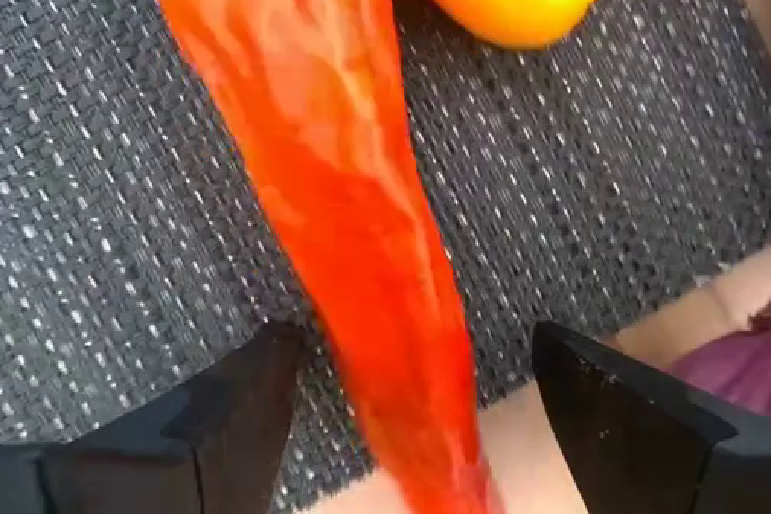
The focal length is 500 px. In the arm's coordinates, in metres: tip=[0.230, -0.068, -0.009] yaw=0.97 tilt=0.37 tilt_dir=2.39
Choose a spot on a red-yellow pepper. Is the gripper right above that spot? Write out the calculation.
Red-yellow pepper: pixel (285, 38)
Spot straight below the gripper: (424, 338)
Gap right in the image ≈ -0.026 m
Gap up in the image ≈ 0.051 m
Image right, in the arm's axes = (cos(yaw), sin(yaw)) = (cos(0.97), sin(0.97)) = (0.565, 0.825)
Image up, in the arm's axes = (-sin(yaw), cos(yaw)) = (-0.825, 0.565)
Move = gap right × image right + gap up × image up = -0.026 × (0.565, 0.825) + 0.051 × (-0.825, 0.565) = (-0.057, 0.007) m
New position = tip + move = (0.230, -0.068) + (-0.057, 0.007) = (0.173, -0.061) m
Length of the move = √((-0.057)² + 0.007²) = 0.057 m
Lined up (within 0.02 m)? 0.057 ≥ 0.02, so no
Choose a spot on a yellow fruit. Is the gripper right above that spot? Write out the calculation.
Yellow fruit: pixel (520, 12)
Spot straight below the gripper: (424, 338)
Gap right in the image ≈ 0.015 m
Gap up in the image ≈ 0.063 m
Image right, in the arm's axes = (cos(yaw), sin(yaw)) = (cos(0.97), sin(0.97)) = (0.565, 0.825)
Image up, in the arm's axes = (-sin(yaw), cos(yaw)) = (-0.825, 0.565)
Move = gap right × image right + gap up × image up = 0.015 × (0.565, 0.825) + 0.063 × (-0.825, 0.565) = (-0.044, 0.048) m
New position = tip + move = (0.230, -0.068) + (-0.044, 0.048) = (0.186, -0.020) m
Length of the move = √((-0.044)² + 0.048²) = 0.065 m
Lined up (within 0.02 m)? 0.065 ≥ 0.02, so no
